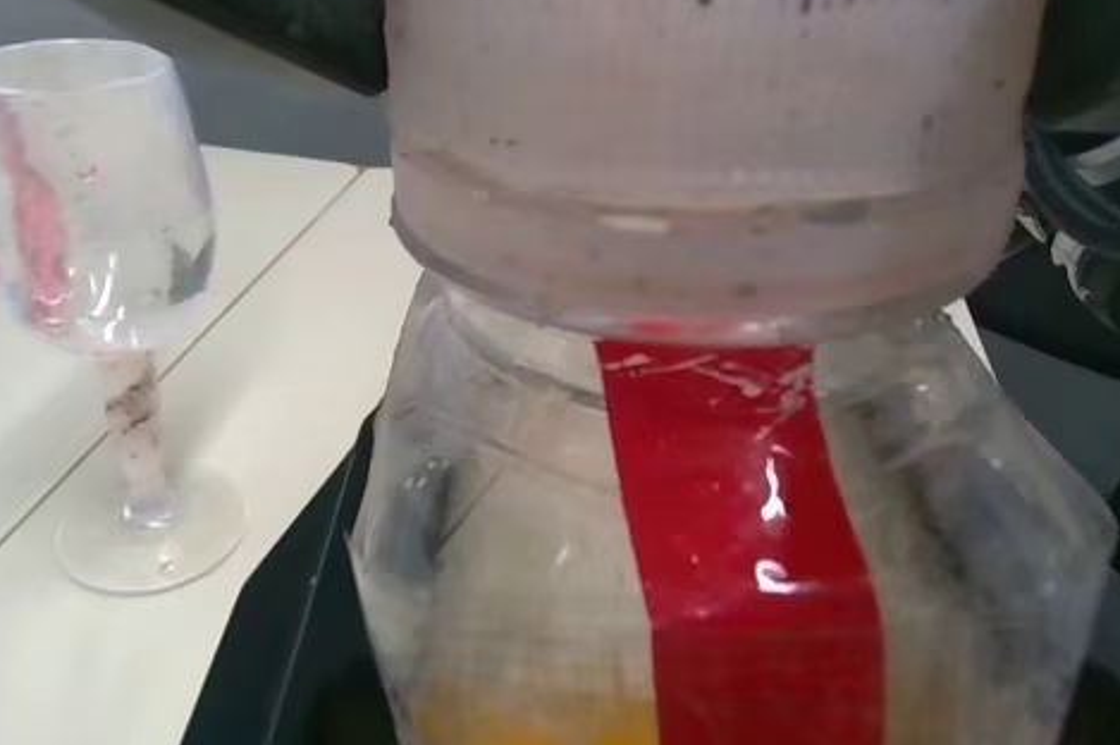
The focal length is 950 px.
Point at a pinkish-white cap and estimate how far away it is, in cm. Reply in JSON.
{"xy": [696, 115], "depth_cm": 5.4}
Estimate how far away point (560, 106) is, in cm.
5.5
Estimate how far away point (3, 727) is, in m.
0.271
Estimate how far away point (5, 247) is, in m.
0.252
